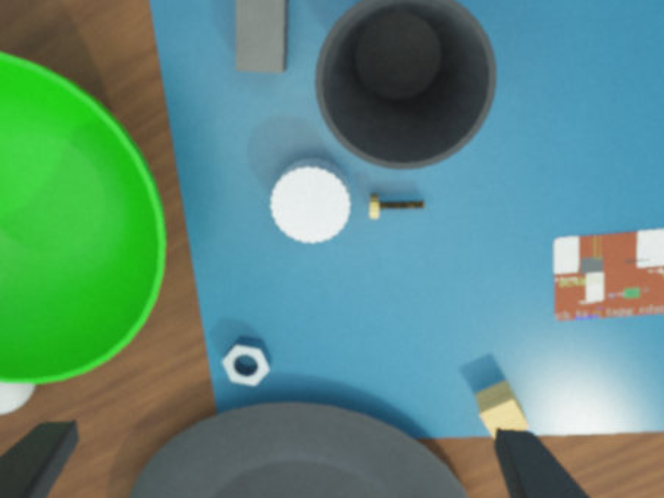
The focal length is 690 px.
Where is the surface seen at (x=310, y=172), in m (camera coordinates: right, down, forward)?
(-0.012, -0.042, 0.374)

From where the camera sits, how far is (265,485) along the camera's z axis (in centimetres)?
47.7

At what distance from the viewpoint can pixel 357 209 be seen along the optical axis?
1.320 ft

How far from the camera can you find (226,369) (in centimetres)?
43.3

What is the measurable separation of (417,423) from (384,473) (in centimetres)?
4.1

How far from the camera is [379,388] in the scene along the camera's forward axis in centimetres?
44.7

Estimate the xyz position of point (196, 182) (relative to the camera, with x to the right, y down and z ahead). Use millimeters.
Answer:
(-80, -39, 402)

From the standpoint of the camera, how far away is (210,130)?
1.280 ft

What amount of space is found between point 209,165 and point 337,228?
84 millimetres

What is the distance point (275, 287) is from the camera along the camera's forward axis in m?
0.425

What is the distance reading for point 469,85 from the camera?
304 mm

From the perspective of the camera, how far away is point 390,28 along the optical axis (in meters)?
0.359
